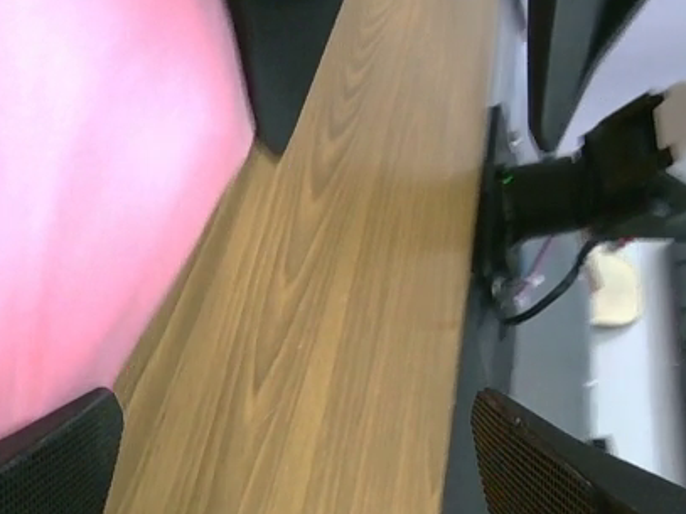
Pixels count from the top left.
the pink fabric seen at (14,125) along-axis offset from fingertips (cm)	4.4
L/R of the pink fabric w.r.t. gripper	left
